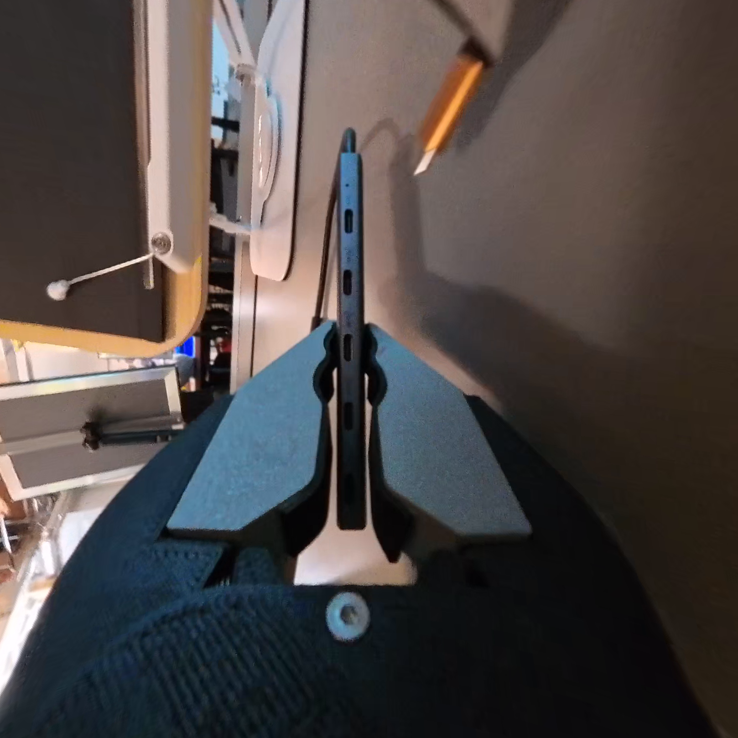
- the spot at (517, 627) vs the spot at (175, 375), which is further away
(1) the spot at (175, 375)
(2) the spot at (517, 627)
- 1
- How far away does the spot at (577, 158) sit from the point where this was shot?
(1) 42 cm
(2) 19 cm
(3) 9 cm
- 3
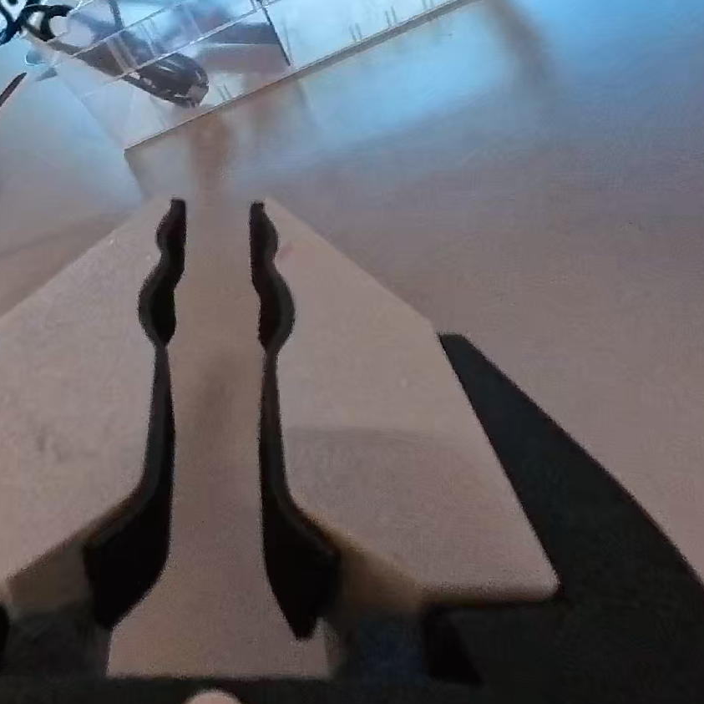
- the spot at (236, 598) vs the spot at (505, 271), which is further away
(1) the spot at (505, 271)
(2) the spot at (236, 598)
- 1
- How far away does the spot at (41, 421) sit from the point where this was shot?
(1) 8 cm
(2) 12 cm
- 1
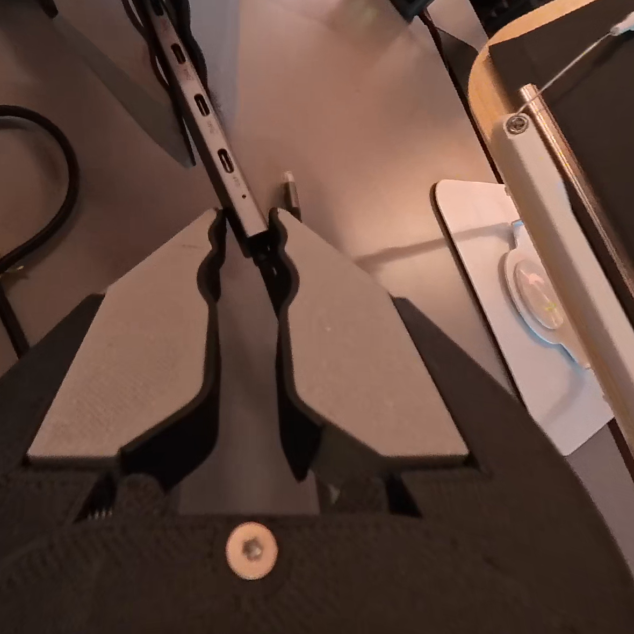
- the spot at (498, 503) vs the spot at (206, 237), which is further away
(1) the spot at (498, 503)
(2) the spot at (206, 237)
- 2
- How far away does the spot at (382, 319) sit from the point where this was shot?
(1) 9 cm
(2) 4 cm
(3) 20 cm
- 1
